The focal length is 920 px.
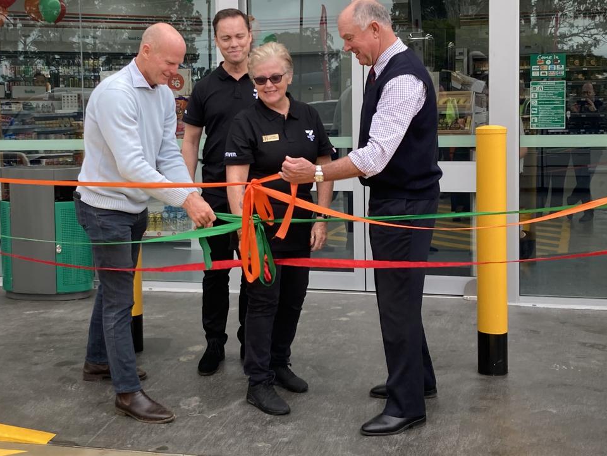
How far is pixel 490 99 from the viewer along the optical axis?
680 cm

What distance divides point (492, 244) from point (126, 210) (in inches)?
76.4

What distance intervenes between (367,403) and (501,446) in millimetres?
819

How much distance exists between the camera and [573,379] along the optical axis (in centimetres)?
503

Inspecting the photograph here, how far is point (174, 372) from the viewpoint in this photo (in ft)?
17.2

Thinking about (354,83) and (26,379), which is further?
(354,83)

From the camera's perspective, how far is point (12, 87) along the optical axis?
25.9 ft

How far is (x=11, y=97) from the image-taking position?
7.89 metres

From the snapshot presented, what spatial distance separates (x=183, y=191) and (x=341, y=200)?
3044mm

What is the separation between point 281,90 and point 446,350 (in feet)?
6.80

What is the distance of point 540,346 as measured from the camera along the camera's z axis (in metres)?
5.73

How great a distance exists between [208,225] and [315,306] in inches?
102

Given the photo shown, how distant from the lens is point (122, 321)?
452 centimetres

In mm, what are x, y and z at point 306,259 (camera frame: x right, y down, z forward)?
(14, 156, 4598)

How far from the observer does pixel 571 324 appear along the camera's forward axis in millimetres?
6314

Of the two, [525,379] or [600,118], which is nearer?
[525,379]

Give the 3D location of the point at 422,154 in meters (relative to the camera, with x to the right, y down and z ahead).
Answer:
(0.54, -0.33, 4.16)

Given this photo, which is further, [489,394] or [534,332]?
[534,332]

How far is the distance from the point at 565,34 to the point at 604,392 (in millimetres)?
2944

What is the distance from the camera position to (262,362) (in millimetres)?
4558

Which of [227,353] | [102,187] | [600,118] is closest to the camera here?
[102,187]

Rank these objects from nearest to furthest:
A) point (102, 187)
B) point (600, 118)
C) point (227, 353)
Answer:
point (102, 187) < point (227, 353) < point (600, 118)

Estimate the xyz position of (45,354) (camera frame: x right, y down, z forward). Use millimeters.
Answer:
(-1594, 783, 5618)
